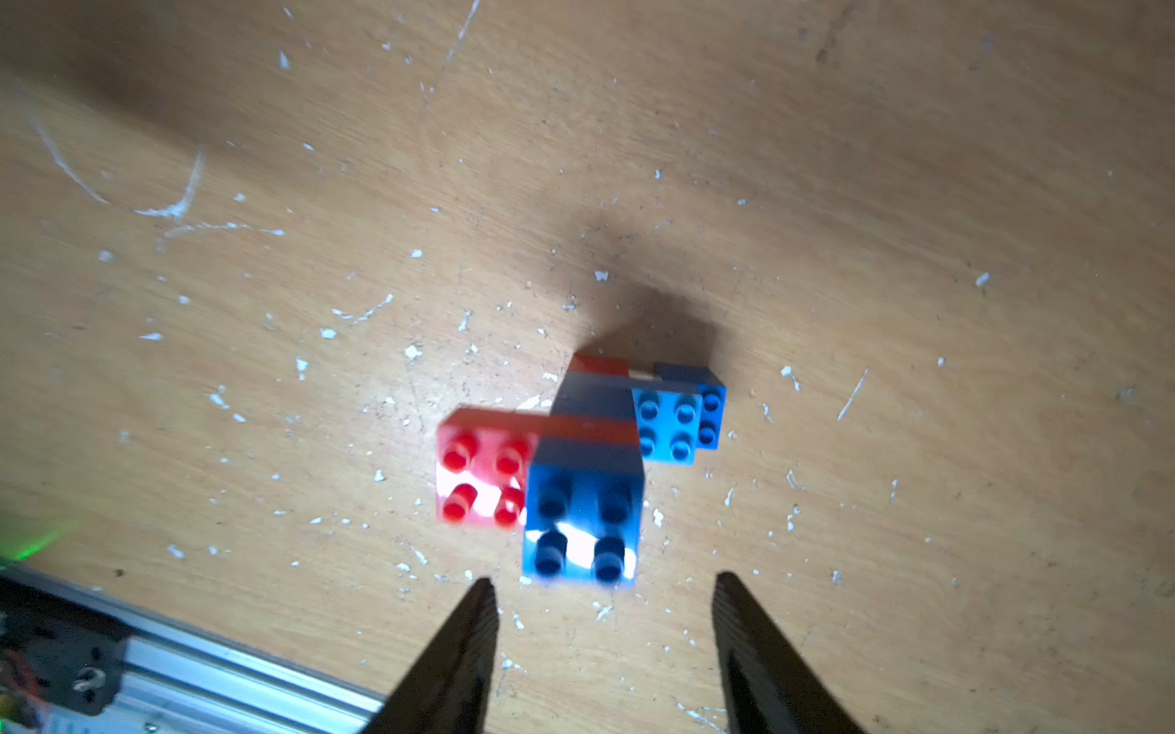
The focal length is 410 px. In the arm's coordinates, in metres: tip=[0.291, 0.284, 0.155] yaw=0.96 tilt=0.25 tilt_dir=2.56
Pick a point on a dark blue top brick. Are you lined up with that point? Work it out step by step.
Dark blue top brick: pixel (583, 522)
Where the gripper would land: (596, 564)
Gap right in the picture: about -0.003 m
Gap up in the picture: about 0.009 m
Picture right, in the arm's axes = (cos(yaw), sin(yaw)) = (cos(0.96), sin(0.96)) = (0.574, 0.819)
Picture up, in the arm's axes = (-sin(yaw), cos(yaw)) = (-0.819, 0.574)
Move = gap right * picture right + gap up * picture up = -0.003 * (0.574, 0.819) + 0.009 * (-0.819, 0.574) = (-0.009, 0.003) m
Target = tip + move = (0.291, 0.284) + (-0.009, 0.003) = (0.282, 0.287) m
Length of the move = sqrt((-0.009)^2 + 0.003^2) = 0.009 m
Lined up (within 0.02 m)? 0.009 < 0.02, so yes
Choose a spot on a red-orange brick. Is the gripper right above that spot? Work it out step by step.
Red-orange brick: pixel (483, 469)
Where the gripper would land: (596, 564)
Gap right in the picture: about -0.034 m
Gap up in the picture: about 0.014 m
Picture right, in the arm's axes = (cos(yaw), sin(yaw)) = (cos(0.96), sin(0.96)) = (0.574, 0.819)
Picture up, in the arm's axes = (-sin(yaw), cos(yaw)) = (-0.819, 0.574)
Move = gap right * picture right + gap up * picture up = -0.034 * (0.574, 0.819) + 0.014 * (-0.819, 0.574) = (-0.031, -0.020) m
Target = tip + move = (0.291, 0.284) + (-0.031, -0.020) = (0.260, 0.264) m
Length of the move = sqrt((-0.031)^2 + (-0.020)^2) = 0.037 m
Lined up (within 0.02 m)? 0.037 >= 0.02, so no
